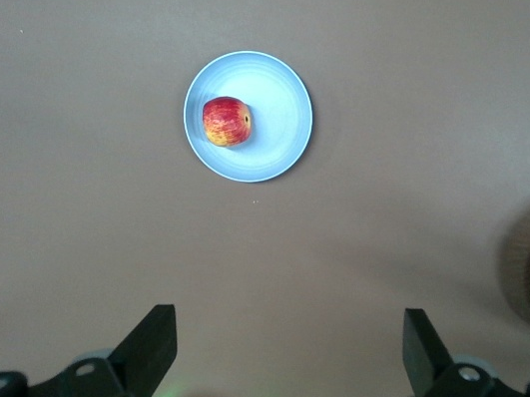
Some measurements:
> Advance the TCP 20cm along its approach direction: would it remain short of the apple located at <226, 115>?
Yes
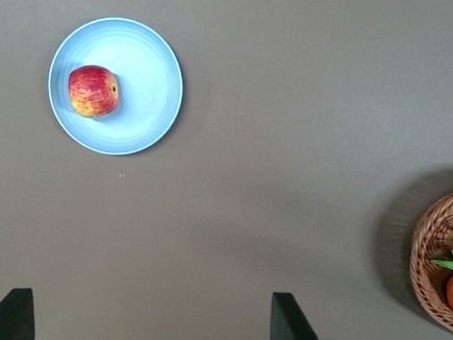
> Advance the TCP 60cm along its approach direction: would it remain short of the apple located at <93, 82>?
No
